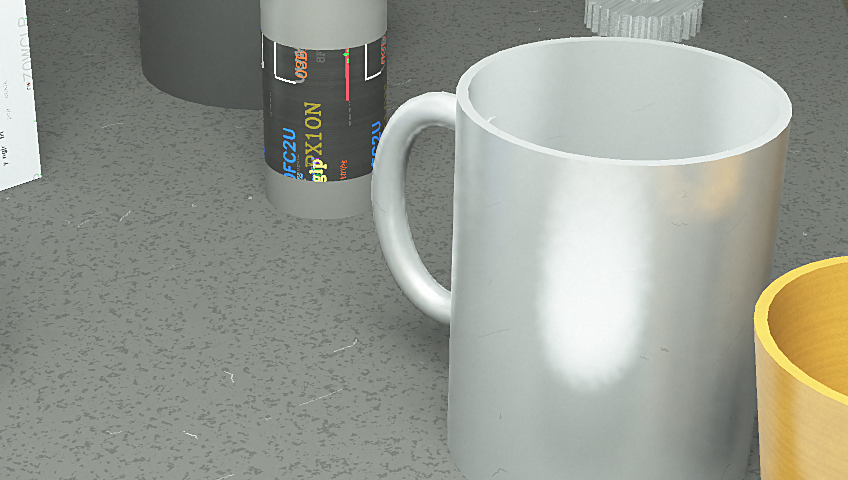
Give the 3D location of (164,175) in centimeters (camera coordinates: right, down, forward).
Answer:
(-9.8, -2.4, 64.9)

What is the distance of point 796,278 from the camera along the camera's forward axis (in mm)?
411

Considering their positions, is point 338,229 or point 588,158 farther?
point 338,229

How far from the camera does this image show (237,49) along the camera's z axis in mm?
695

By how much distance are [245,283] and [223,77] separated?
0.15 meters

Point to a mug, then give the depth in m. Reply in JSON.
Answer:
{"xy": [598, 256], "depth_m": 0.421}

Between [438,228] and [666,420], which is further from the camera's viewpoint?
[438,228]

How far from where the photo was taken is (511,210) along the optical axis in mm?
428

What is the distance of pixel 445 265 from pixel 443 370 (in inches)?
2.68

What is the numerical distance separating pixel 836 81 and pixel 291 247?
0.907 ft

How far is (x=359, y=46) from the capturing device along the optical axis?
1.945ft

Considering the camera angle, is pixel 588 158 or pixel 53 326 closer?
pixel 588 158

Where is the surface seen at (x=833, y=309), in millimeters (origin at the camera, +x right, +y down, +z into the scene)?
(100, 17, 422)

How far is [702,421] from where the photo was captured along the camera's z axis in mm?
450

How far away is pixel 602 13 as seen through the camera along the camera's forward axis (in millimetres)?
784

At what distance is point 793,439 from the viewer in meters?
0.38

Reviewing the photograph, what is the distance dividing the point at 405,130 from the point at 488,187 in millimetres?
64

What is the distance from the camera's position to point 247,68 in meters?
0.70
